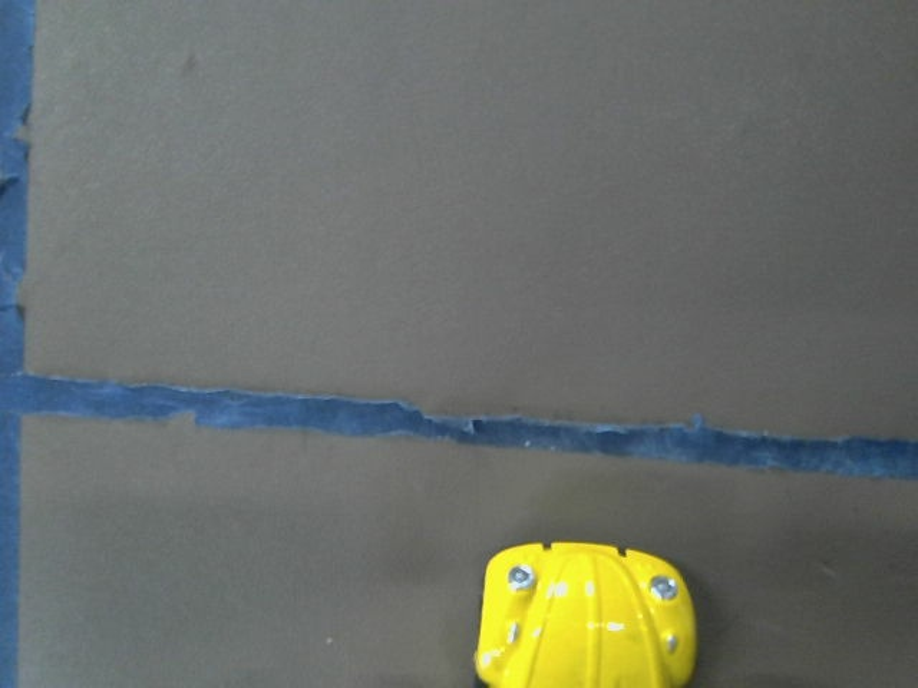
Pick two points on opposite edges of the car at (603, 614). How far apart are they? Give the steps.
Real span ≈ 4.6 cm
Edges: (481, 614), (693, 614)
Span in the image = 693 − 481 = 212 px
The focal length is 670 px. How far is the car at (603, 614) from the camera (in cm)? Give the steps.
Distance from the camera = focal length × real span / span in the image = 670 × 4.6 / 212 = 14.5 cm
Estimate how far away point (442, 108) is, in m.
0.158
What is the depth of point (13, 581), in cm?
16.7
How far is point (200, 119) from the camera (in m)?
0.159
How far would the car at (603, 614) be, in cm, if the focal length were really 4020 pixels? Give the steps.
Distance from the camera = focal length × real span / span in the image = 4020 × 4.6 / 212 = 87.2 cm
